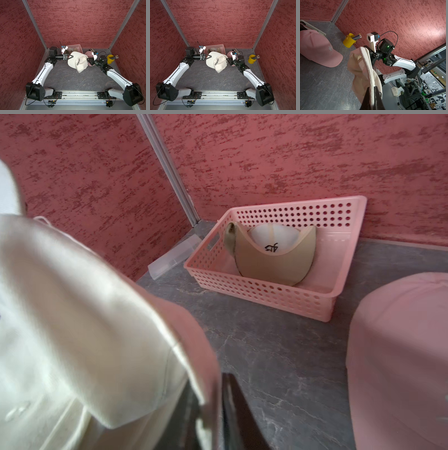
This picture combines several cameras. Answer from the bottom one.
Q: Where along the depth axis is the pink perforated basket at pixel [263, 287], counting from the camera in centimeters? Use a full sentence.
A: The distance from the camera to the pink perforated basket at pixel [263, 287] is 36.5 centimetres.
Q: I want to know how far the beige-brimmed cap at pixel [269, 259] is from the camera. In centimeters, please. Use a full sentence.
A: From the viewpoint of this photo, the beige-brimmed cap at pixel [269, 259] is 44.7 centimetres away.
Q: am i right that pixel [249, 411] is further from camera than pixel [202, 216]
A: Nope
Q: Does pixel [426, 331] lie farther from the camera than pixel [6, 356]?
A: Yep
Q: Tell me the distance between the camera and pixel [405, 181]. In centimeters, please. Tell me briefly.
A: Pixel [405, 181] lies at roughly 35.6 centimetres from the camera.
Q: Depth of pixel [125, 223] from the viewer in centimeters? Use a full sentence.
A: From the look of it, pixel [125, 223] is 67.1 centimetres from the camera.
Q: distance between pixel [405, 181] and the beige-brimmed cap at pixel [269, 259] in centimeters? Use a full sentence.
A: Pixel [405, 181] and the beige-brimmed cap at pixel [269, 259] sit about 26.0 centimetres from each other.
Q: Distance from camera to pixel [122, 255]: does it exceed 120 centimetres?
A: Nope
